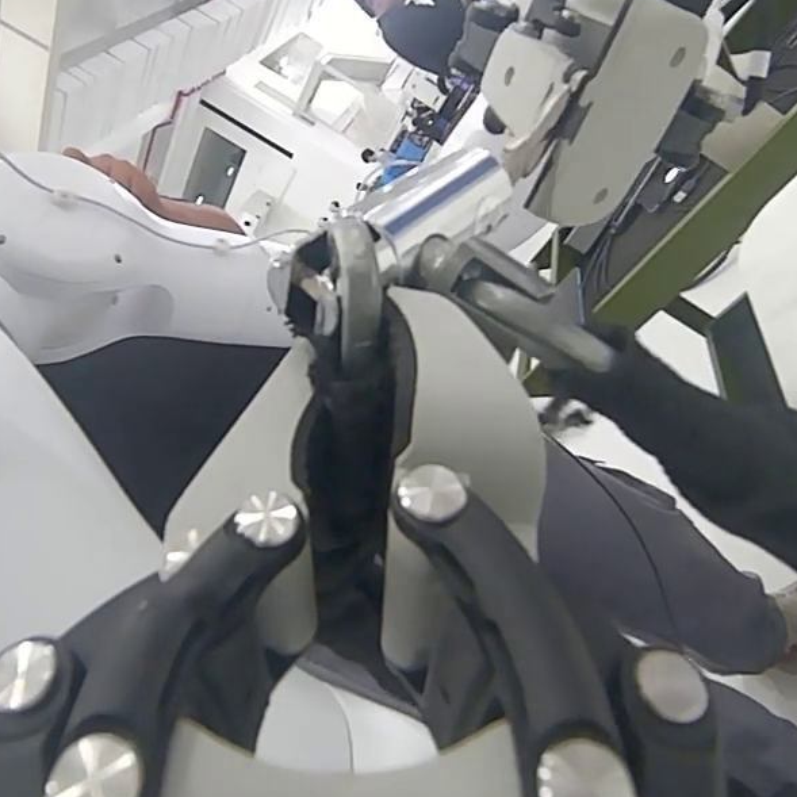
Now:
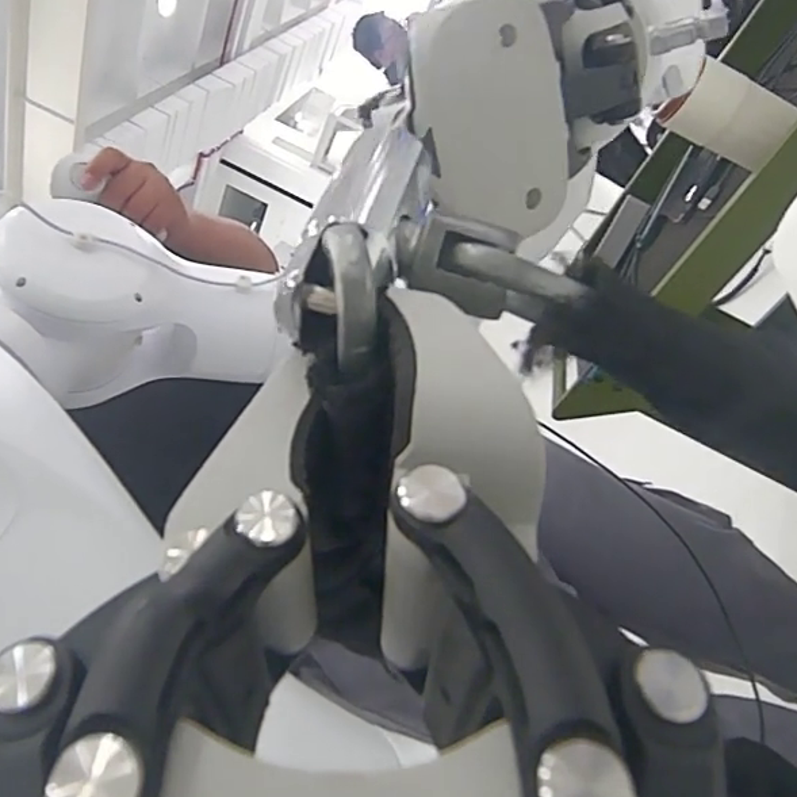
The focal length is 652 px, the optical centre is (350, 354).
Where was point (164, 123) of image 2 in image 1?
[143, 57]
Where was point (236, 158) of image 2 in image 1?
[216, 100]
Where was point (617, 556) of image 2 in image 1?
[565, 530]
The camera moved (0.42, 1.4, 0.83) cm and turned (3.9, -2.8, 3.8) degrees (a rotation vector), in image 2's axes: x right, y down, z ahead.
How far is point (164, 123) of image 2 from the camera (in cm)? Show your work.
Same point in image 1: (143, 57)
Lens distortion: small
Without the rotation = (143, 57) rotated by (-3.9, 2.8, -3.8) degrees = (166, 125)
Shift in x = 166 - 164 = 2 px, too small to triangulate
Estimated depth ~ 567.8 cm
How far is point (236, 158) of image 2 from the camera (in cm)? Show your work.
Same point in image 1: (216, 100)
Lens distortion: small
Without the rotation = (216, 100) rotated by (-3.9, 2.8, -3.8) degrees = (237, 160)
Shift in y = 160 - 158 = 2 px, too small to triangulate
Estimated depth ~ 647.6 cm
